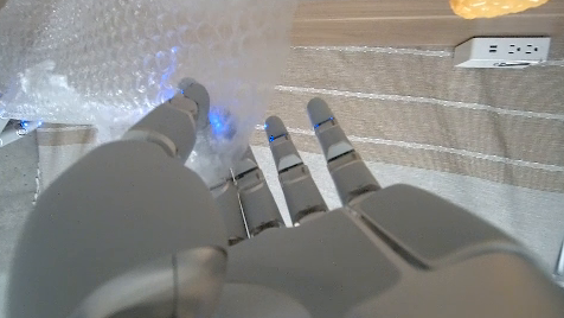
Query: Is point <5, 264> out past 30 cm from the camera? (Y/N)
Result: Y.
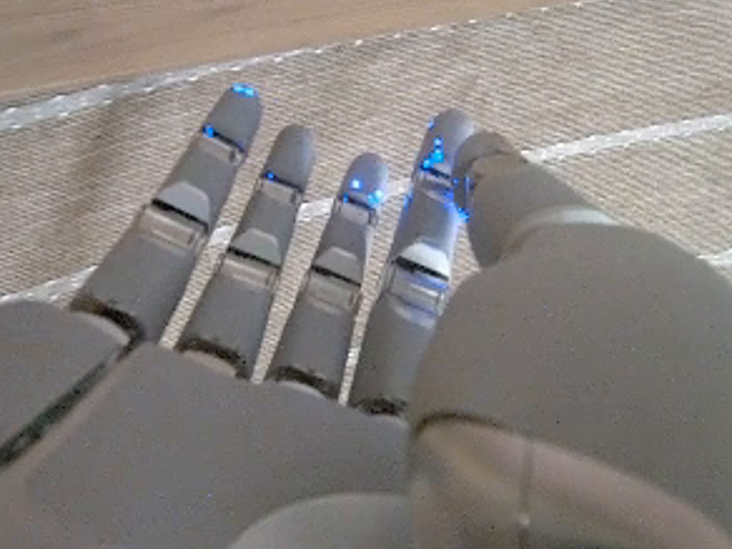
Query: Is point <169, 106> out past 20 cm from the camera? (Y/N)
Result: Y.
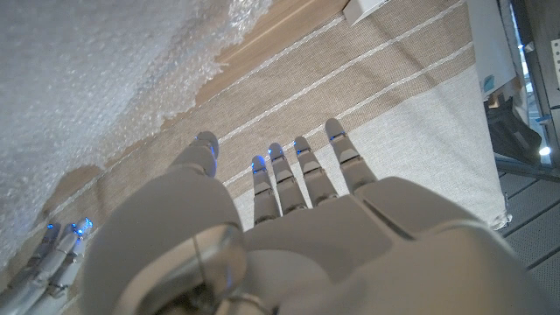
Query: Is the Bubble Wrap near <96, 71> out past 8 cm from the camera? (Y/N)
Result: Y.
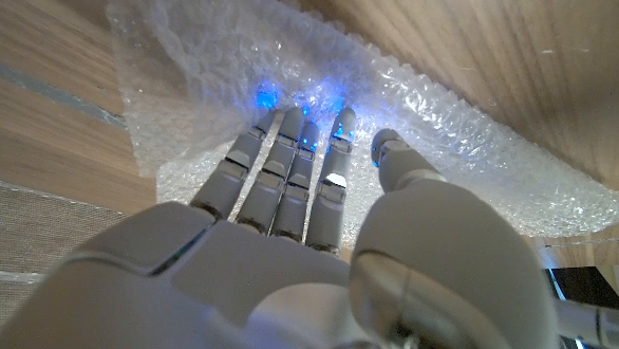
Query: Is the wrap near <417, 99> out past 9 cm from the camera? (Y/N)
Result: Y.
